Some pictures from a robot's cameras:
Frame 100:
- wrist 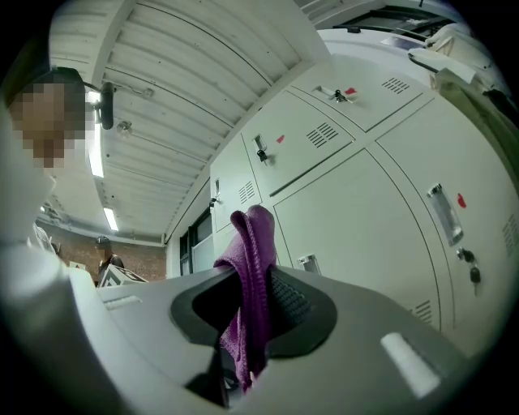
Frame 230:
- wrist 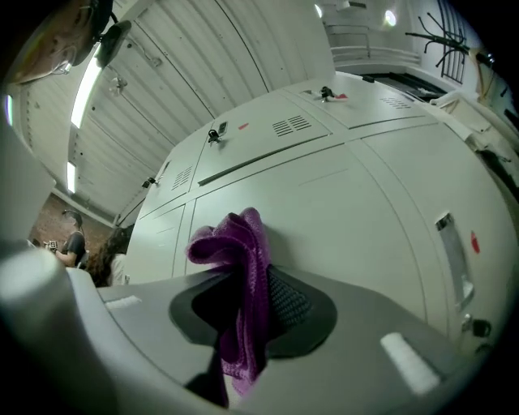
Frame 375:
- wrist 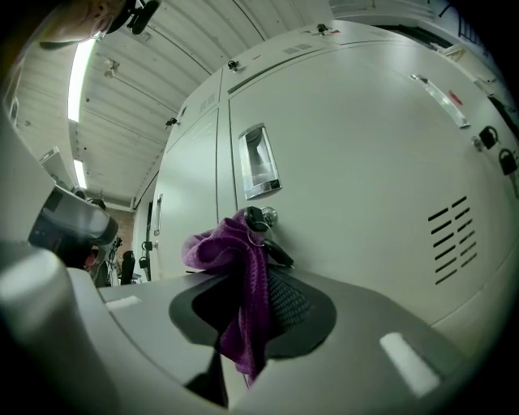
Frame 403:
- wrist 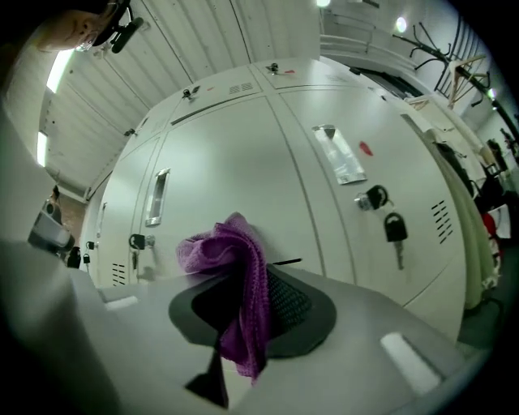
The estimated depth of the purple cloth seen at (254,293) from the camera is 9.2 cm.
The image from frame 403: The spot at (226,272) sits 9.0 cm from the camera.
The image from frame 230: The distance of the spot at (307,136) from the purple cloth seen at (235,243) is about 19.8 cm.
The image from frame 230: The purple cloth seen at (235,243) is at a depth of 10.0 cm.
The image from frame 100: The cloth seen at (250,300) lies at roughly 8.4 cm from the camera.
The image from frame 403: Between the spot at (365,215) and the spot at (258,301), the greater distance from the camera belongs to the spot at (365,215).
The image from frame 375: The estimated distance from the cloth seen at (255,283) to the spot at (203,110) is 41.4 cm.
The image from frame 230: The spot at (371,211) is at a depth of 9.7 cm.
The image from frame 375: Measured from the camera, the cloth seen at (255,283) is 9.4 cm away.
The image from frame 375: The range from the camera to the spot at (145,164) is 205.7 cm.
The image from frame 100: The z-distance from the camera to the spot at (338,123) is 25.1 cm.
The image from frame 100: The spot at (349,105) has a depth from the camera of 23.1 cm.
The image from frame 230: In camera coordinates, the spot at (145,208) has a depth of 33.4 cm.
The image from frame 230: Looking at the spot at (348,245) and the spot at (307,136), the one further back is the spot at (307,136).
